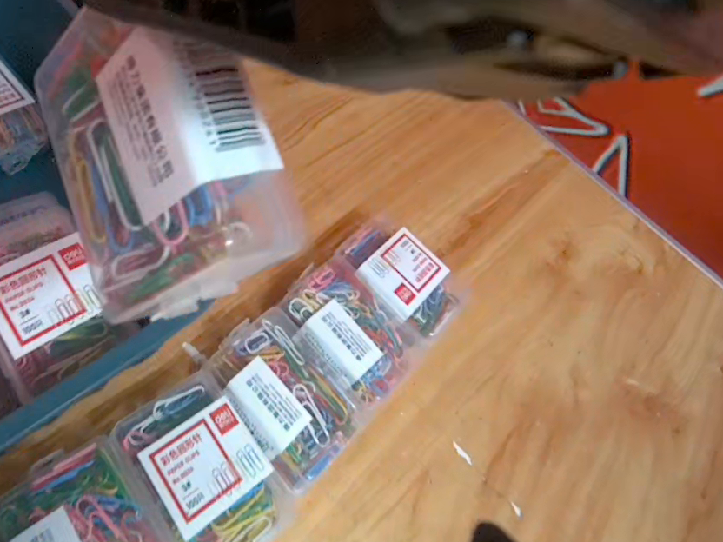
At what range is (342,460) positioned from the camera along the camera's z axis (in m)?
0.29

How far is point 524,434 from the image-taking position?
359mm

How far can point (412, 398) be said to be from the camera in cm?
33.3

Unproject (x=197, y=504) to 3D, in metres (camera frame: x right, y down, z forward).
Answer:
(-0.063, 0.083, 0.221)

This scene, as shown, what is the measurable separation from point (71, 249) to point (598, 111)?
0.51 m

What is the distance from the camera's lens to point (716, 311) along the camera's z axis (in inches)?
20.08

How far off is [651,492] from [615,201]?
22.9 cm

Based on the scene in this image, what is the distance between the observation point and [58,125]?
0.521 feet

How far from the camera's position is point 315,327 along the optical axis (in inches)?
11.43

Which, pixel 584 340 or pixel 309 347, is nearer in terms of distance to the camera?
pixel 309 347

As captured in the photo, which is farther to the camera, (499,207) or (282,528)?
(499,207)

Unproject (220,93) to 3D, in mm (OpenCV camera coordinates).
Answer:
(-36, -42, 141)

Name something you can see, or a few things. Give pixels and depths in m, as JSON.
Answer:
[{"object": "table", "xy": [572, 444], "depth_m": 0.371}, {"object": "clip box", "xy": [170, 181], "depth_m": 0.139}]

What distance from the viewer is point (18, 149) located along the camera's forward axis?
259 mm

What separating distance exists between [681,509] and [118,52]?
1.221 feet

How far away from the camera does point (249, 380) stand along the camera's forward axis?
25.8cm

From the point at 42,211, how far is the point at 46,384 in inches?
3.18

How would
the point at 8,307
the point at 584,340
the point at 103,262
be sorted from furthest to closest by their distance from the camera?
the point at 584,340, the point at 8,307, the point at 103,262
